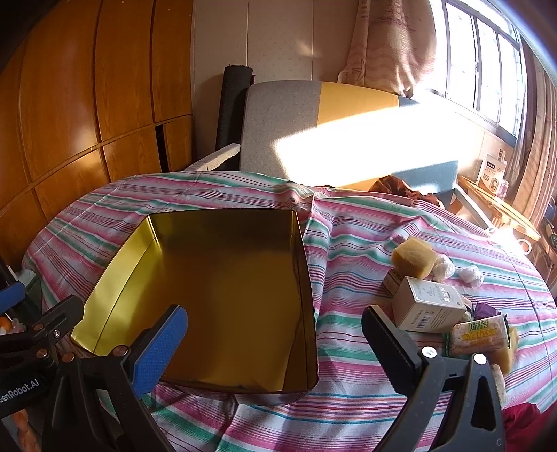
z offset the surface at (182, 166) from the surface at (124, 295) (centimetres): 99
z offset the surface at (449, 194) from the surface at (410, 242) (centimetres): 51
z offset the surface at (415, 152) from the surface at (451, 302) (centimetres): 57
the surface at (321, 95) camera depth (centimetres): 81
Euclidean the surface at (124, 295)–the surface at (451, 302) (centimetres): 46
real distance the surface at (449, 194) to the surface at (182, 166) (centimetres): 157
